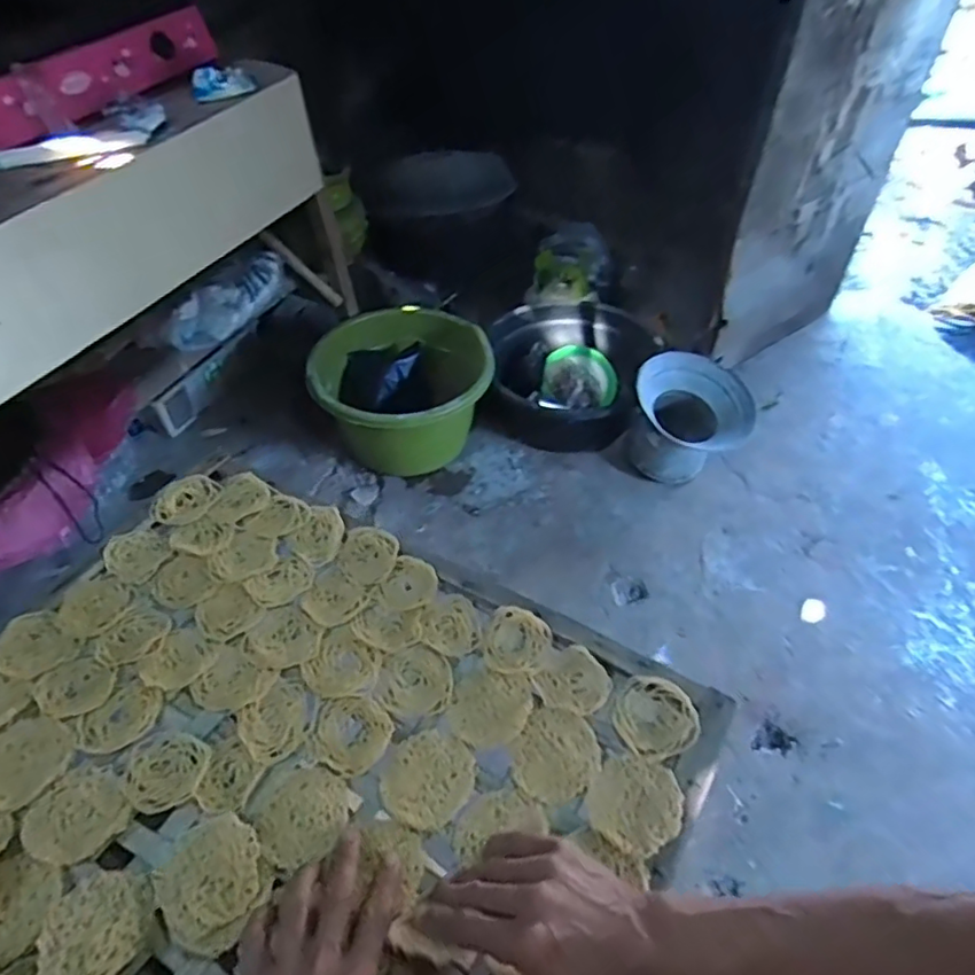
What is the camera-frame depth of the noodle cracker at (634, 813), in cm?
52.3
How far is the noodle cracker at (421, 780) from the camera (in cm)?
53.4
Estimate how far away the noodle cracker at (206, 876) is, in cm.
48.0
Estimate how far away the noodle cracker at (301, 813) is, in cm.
51.7
